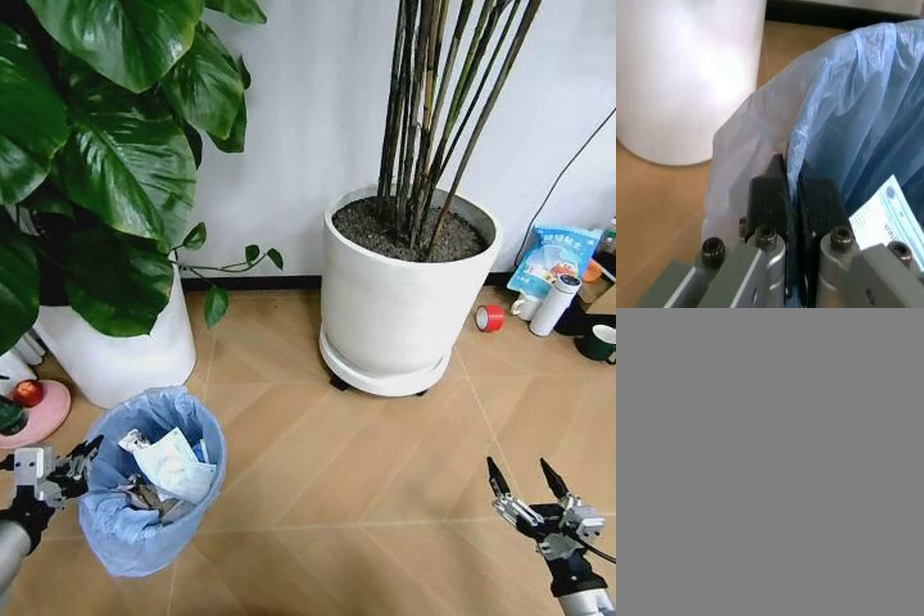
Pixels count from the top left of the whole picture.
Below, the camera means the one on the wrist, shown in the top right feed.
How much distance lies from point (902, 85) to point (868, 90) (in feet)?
0.100

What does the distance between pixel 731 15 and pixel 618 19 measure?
163 millimetres

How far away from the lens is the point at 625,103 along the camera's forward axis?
0.465m

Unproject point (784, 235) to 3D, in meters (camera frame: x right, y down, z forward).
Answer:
(0.005, 0.022, 0.093)

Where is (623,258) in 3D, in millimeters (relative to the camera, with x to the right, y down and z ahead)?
(-248, 132, 430)

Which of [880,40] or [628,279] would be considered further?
[628,279]

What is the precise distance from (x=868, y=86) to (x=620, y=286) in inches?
16.87

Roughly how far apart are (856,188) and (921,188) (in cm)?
6.0

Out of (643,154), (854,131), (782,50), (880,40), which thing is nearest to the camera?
(880,40)

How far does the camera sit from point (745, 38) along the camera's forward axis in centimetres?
46.6

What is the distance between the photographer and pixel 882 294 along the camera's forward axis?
0.225ft

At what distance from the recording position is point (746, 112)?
18.4 centimetres

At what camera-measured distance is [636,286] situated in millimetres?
412

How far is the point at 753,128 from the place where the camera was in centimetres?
17.3

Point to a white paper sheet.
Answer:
[897, 222]

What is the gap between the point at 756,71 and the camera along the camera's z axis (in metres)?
0.569

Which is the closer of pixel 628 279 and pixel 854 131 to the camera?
pixel 854 131

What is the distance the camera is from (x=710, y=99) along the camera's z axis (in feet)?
1.560
